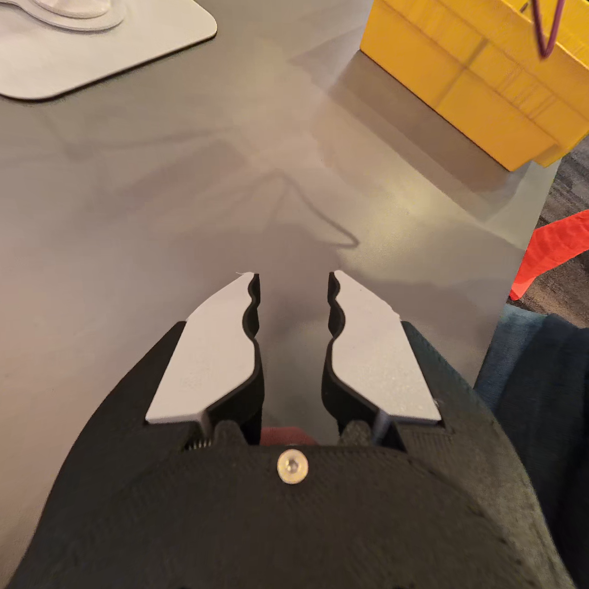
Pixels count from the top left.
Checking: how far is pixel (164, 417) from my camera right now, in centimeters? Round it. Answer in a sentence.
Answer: The z-distance from the camera to pixel (164, 417) is 6 cm.
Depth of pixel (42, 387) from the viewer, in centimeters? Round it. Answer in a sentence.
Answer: Pixel (42, 387) sits 14 cm from the camera.
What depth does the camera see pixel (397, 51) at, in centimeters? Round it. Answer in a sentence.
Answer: Measured from the camera, pixel (397, 51) is 32 cm away.
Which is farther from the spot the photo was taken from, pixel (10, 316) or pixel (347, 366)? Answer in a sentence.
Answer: Of the two, pixel (10, 316) and pixel (347, 366), the farther is pixel (10, 316).
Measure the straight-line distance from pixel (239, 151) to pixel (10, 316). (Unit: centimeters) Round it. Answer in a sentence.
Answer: The actual distance between pixel (239, 151) and pixel (10, 316) is close to 20 cm.
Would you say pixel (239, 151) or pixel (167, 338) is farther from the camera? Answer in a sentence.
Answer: In this photo, of pixel (239, 151) and pixel (167, 338), the more distant one is pixel (239, 151).
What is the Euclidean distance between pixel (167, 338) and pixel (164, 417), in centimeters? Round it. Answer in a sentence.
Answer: The 3D distance between pixel (167, 338) and pixel (164, 417) comes to 3 cm.
